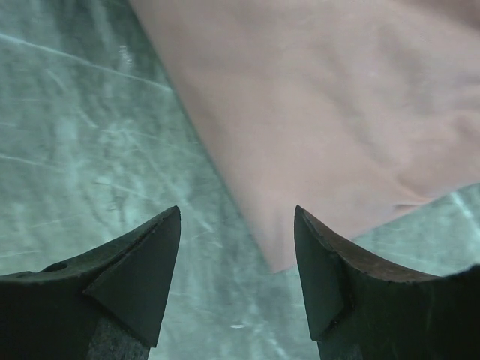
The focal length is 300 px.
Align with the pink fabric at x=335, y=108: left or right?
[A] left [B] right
[B] right
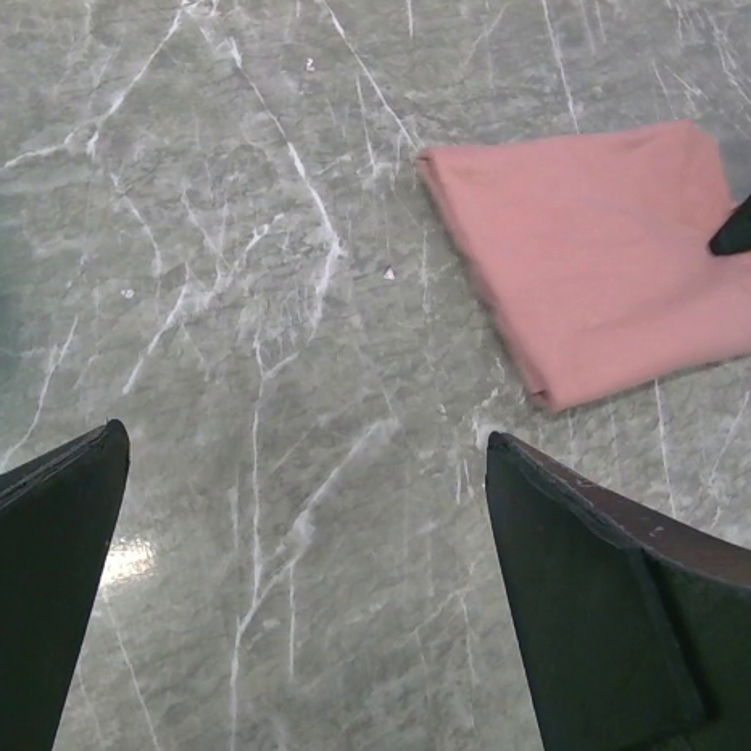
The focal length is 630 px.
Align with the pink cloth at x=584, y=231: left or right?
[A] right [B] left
[A] right
